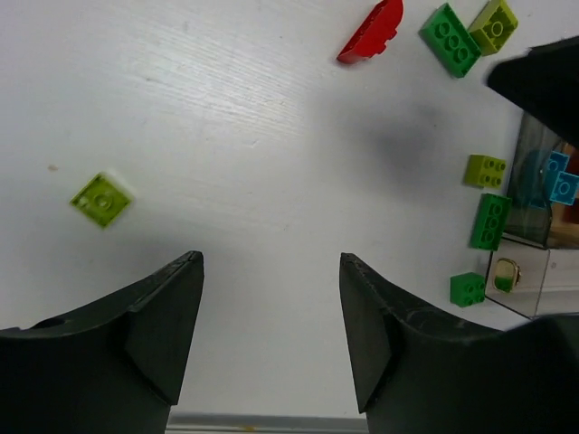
**How must the yellow-green lego at (495, 24) translate in the camera frame (left/right, up/down, forward/back) to arrive where the red lego at (376, 29) is? Use cm. Round it. Use signs: + is left and down and forward. Answer in JSON.**
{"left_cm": 13, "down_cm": 3, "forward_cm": -5}

**To bring the red lego at (376, 29) to the yellow-green brick at (485, 171), is the motion to the right or to the left in the image? Answer in JSON.**
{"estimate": "right"}

**is the yellow-green brick at (485, 171) less than 6 cm across
Answer in JSON.**
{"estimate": true}

**The yellow-green lego at (495, 24) is the goal: which vertical direction on screen gets the yellow-green brick at (485, 171) there? Answer in JSON.**
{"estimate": "up"}

